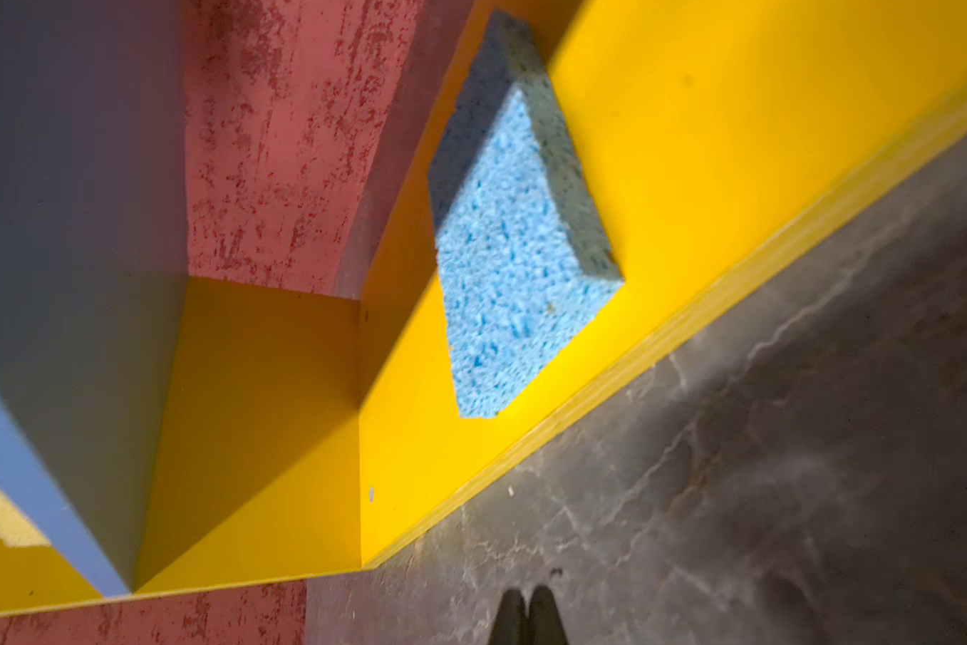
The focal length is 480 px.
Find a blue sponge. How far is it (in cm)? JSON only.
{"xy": [530, 277], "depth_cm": 13.4}
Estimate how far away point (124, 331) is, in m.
0.176
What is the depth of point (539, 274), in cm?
13.0
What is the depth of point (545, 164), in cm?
13.6
